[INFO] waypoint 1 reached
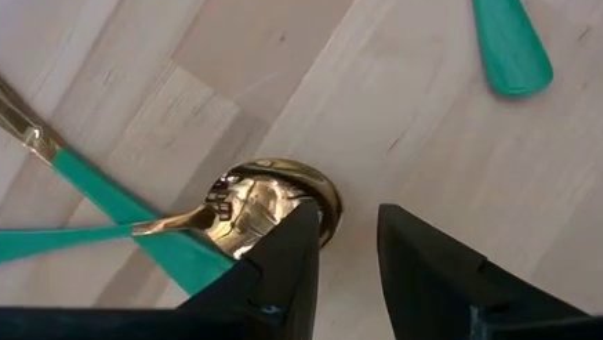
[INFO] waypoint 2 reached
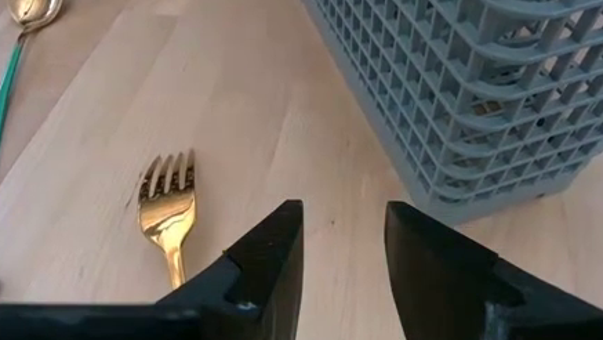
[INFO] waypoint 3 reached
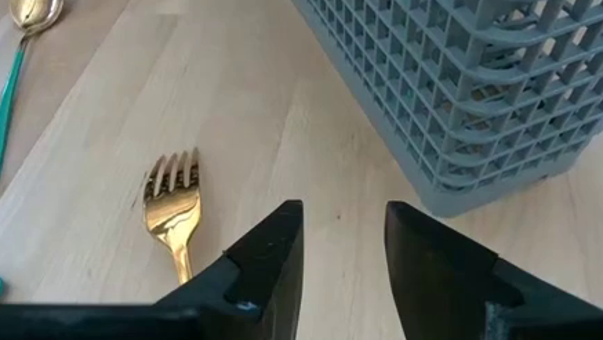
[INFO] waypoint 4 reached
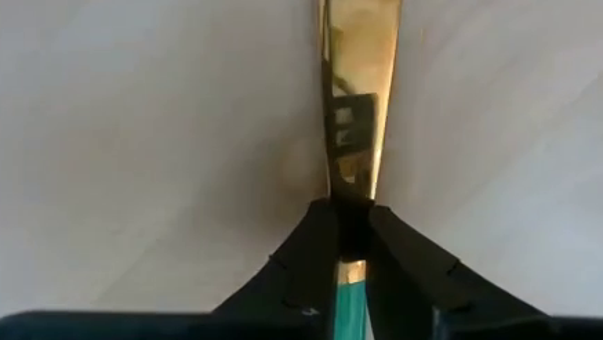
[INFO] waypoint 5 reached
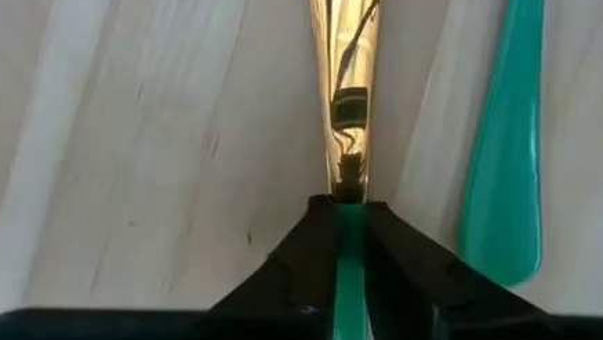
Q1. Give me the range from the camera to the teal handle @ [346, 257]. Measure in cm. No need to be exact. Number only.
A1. 10

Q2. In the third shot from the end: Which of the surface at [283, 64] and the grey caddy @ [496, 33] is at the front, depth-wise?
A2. grey caddy @ [496, 33]

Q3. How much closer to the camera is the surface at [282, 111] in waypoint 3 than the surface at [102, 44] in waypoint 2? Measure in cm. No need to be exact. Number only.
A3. 4

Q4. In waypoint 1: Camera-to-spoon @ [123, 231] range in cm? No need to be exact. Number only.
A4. 16

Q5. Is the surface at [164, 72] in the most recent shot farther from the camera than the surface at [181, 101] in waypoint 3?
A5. No.

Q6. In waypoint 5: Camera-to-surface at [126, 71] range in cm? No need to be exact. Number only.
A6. 10

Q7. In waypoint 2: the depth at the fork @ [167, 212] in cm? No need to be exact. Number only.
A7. 20

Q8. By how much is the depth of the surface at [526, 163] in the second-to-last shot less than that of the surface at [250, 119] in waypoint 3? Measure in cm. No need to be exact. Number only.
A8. 15

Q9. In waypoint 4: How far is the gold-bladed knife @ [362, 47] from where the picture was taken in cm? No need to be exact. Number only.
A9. 9

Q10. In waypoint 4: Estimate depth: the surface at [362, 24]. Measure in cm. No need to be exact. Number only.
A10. 9

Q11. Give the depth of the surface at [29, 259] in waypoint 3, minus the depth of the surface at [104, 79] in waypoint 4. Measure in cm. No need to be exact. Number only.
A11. 12

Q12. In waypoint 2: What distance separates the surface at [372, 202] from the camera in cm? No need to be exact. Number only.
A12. 22

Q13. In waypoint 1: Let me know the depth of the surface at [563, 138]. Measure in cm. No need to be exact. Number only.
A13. 14

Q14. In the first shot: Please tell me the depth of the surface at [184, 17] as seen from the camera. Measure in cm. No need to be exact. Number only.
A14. 16

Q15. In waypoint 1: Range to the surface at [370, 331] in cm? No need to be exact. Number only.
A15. 15

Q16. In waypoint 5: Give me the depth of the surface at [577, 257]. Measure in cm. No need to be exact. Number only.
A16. 11

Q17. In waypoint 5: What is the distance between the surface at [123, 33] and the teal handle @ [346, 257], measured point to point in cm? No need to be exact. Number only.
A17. 7

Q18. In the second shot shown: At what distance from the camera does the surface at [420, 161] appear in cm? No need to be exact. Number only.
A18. 19

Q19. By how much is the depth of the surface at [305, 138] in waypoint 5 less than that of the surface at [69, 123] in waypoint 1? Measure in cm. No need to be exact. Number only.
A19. 7

